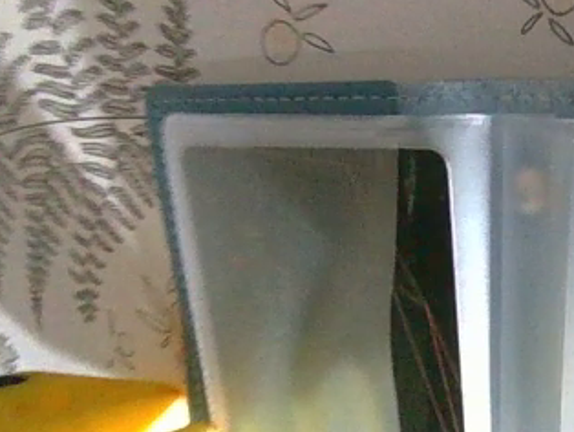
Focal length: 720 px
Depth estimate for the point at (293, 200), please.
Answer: Approx. 0.121 m
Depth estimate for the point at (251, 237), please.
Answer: Approx. 0.129 m
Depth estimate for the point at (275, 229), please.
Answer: Approx. 0.125 m
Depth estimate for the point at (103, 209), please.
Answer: Approx. 0.176 m
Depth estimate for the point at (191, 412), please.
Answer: Approx. 0.166 m
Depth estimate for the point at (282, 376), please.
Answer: Approx. 0.131 m
